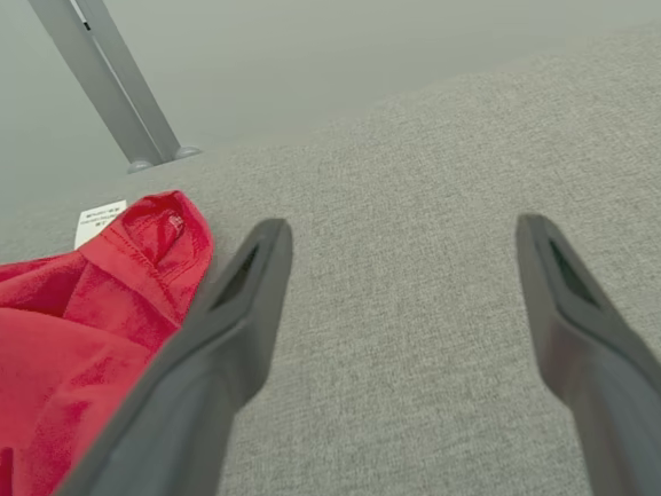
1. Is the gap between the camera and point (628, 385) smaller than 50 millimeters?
No.
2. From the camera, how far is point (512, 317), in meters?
0.214 meters.
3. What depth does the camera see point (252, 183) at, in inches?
14.0 inches.
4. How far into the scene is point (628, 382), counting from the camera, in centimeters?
7.1 centimeters.
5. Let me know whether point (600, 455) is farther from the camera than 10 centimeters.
No.
